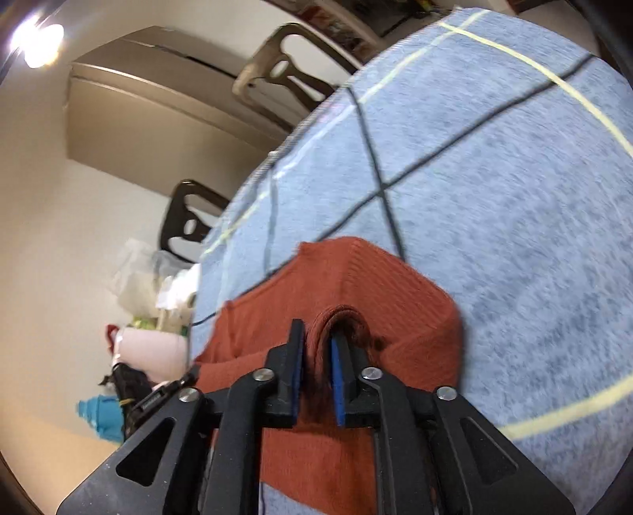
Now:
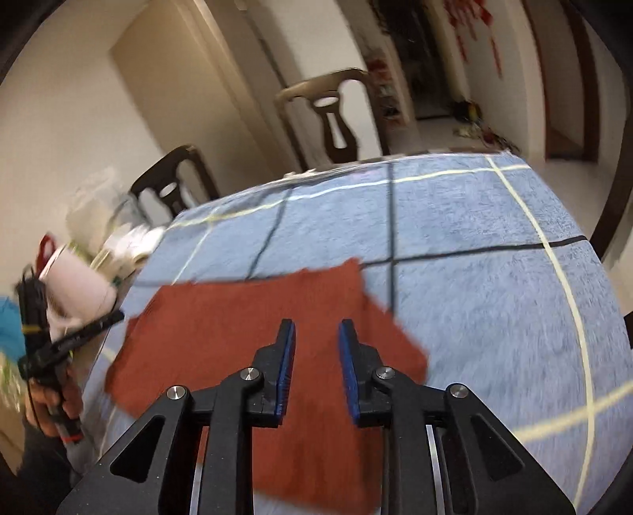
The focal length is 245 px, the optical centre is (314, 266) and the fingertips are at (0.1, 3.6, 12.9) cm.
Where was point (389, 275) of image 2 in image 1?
[384, 208]
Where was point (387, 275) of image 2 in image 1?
[382, 209]
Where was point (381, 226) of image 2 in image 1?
[361, 155]
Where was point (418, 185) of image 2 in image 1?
[384, 90]
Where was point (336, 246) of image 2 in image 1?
[328, 199]
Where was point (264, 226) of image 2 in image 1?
[265, 216]
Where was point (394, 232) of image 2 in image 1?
[375, 155]
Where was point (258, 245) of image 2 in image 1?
[265, 237]
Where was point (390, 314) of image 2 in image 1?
[399, 256]
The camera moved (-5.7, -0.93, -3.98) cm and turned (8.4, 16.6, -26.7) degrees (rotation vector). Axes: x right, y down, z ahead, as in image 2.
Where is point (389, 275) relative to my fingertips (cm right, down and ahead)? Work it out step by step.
Same point in image 1: (384, 208)
Lens distortion: small
Without the rotation = (384, 208) rotated by (-8.4, -16.6, 26.7) degrees = (322, 265)
Shift in x = 322 − 389 = -67 px
Pixels from centre = 322 − 314 = 8 px
Depth = (focal length × move right − pixels from centre × move ahead) ÷ shift = (245 × (-5.7) − 8 × (-3.98)) ÷ (-67) = (-1396.5 − (-31.84)) ÷ (-67) = -1364.66 ÷ (-67) = 20.4 cm
Right of the camera ≈ 6.5 cm
Down from the camera ≈ 0.7 cm
Offset = (right, down, depth) − fingertips = (6.5, 0.7, 20.4) − (0.1, 3.6, 12.9) = (6.4, -2.9, 7.5) cm
Between the fingers? no
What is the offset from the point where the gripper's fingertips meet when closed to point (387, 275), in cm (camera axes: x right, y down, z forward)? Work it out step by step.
Same point in image 1: (382, 209)
Lens distortion: small
Without the rotation = (382, 209) rotated by (-8.4, -16.6, 26.7) degrees = (320, 265)
Shift in x = 320 − 387 = -67 px
Pixels from centre = 320 − 314 = 6 px
Depth = (focal length × move right − pixels from centre × move ahead) ÷ shift = (245 × (-5.7) − 6 × (-3.98)) ÷ (-67) = (-1396.5 − (-23.88)) ÷ (-67) = -1372.62 ÷ (-67) = 20.5 cm
Right of the camera ≈ 6.4 cm
Down from the camera ≈ 0.8 cm
Offset = (right, down, depth) − fingertips = (6.4, 0.8, 20.5) − (0.1, 3.6, 12.9) = (6.3, -2.8, 7.6) cm
Between the fingers? no
